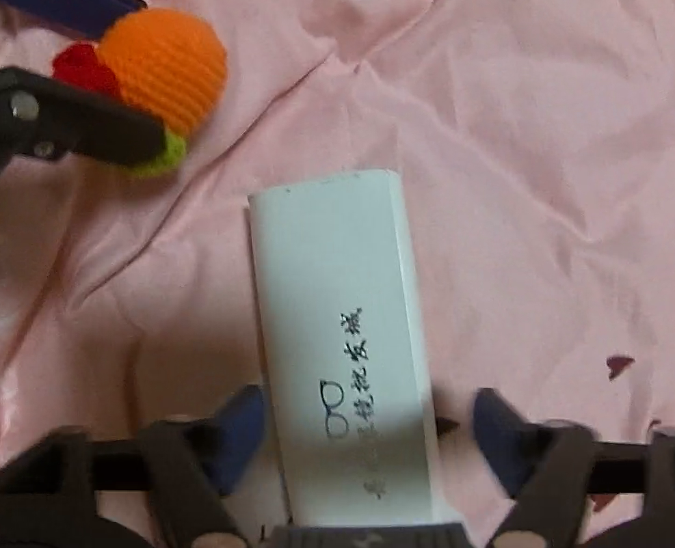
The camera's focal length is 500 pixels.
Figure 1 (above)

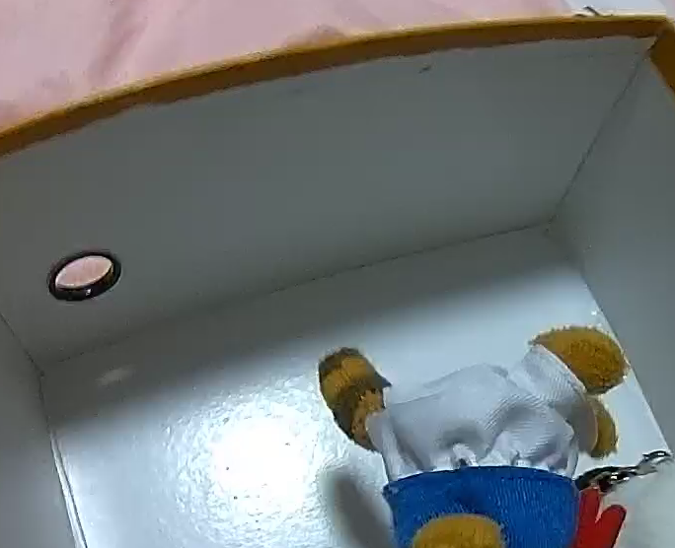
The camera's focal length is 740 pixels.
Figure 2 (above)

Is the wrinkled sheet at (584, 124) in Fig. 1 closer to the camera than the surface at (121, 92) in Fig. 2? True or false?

false

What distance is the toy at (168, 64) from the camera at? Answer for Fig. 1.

5.0 inches

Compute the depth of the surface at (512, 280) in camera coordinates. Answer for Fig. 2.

11.2 inches

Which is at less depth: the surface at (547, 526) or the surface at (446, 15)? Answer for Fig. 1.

the surface at (547, 526)

